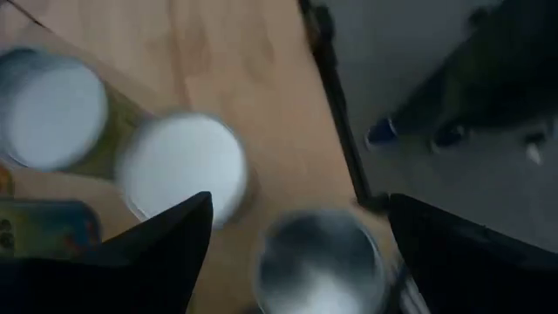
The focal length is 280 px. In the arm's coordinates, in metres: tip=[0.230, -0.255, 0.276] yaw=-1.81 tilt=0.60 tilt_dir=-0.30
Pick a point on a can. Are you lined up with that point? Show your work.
Can: pixel (71, 120)
Spot straight below the gripper: (295, 215)
Gap right in the image ~ -0.127 m
Gap up in the image ~ 0.052 m
Image right, in the arm's axes = (cos(yaw), sin(yaw)) = (cos(-1.81), sin(-1.81)) = (-0.237, -0.972)
Image up, in the arm's axes = (-sin(yaw), cos(yaw)) = (0.972, -0.237)
Move = gap right * image right + gap up * image up = -0.127 * (-0.237, -0.972) + 0.052 * (0.972, -0.237) = (0.081, 0.111) m
Goal = tip + move = (0.230, -0.255) + (0.081, 0.111) = (0.311, -0.144) m
Length of the move = sqrt(0.081**2 + 0.111**2) = 0.137 m
Lined up (within 0.02 m)? 0.137 >= 0.02, so no
